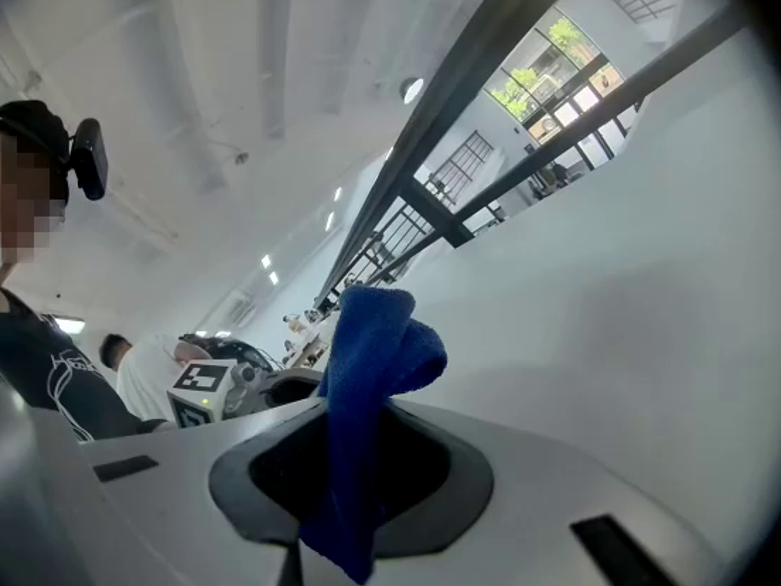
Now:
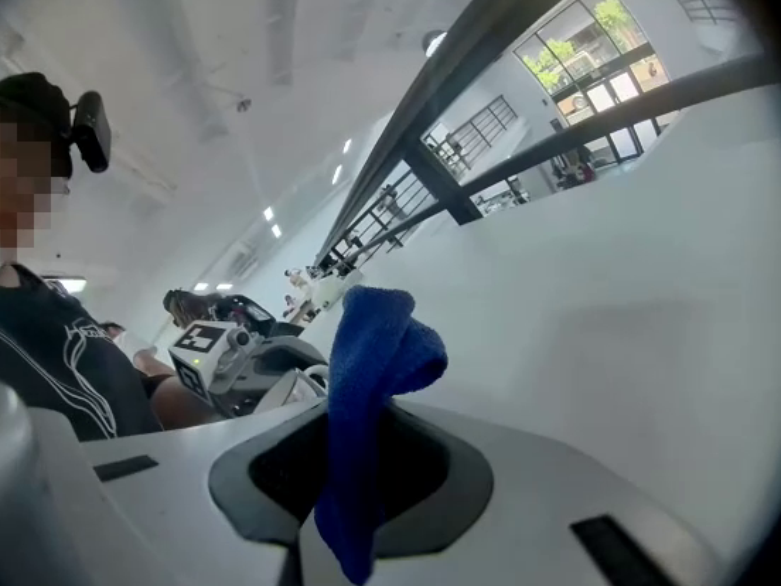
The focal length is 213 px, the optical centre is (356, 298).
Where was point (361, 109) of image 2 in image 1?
[348, 159]
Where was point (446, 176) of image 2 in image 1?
[439, 206]
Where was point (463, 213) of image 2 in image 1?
[457, 236]
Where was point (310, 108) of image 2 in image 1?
[302, 160]
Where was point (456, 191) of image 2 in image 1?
[449, 218]
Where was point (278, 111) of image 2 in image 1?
[272, 163]
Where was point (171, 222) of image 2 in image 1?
[172, 269]
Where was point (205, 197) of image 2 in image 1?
[205, 245]
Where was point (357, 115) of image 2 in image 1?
[345, 164]
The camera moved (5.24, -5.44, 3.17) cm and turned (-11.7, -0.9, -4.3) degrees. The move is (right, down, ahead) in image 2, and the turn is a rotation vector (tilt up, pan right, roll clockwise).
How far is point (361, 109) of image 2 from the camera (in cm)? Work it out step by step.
Match in image 1: (348, 159)
Lens distortion: too large to triangulate
Depth ≈ 367.5 cm
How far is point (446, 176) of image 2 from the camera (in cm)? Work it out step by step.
Match in image 1: (439, 206)
Lens distortion: too large to triangulate
Depth ≈ 47.7 cm
